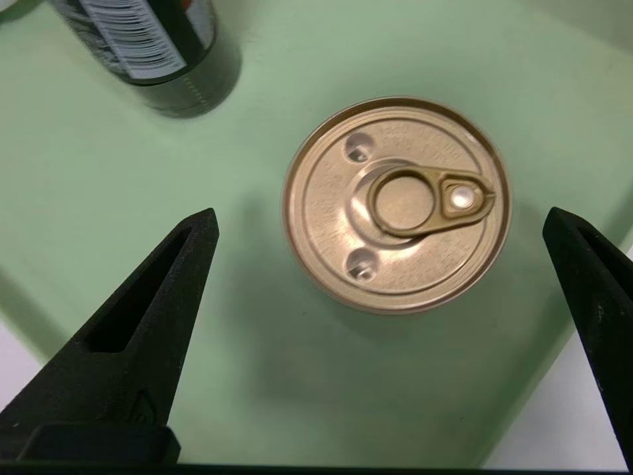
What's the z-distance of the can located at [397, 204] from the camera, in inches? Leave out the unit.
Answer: 4.9
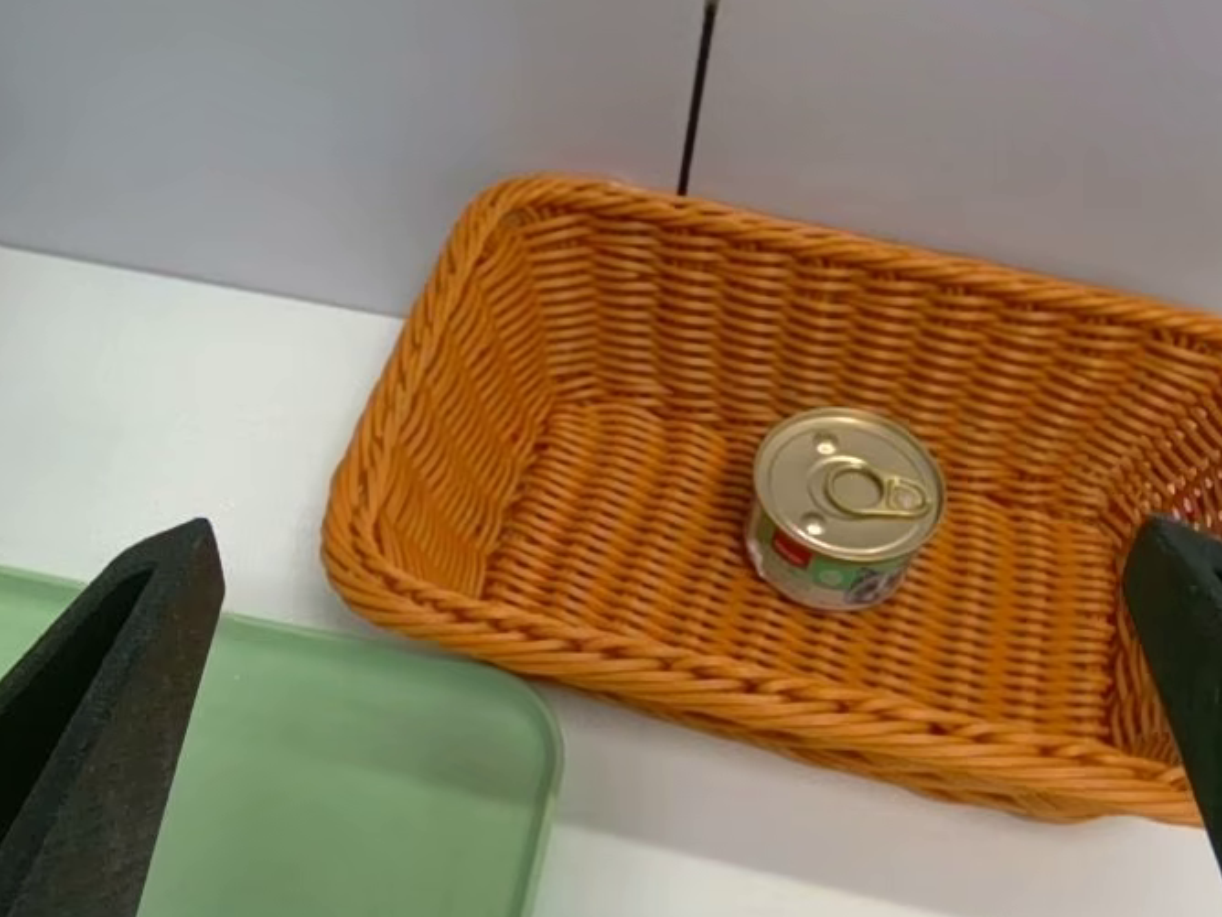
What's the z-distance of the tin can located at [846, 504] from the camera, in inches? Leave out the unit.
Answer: 16.1
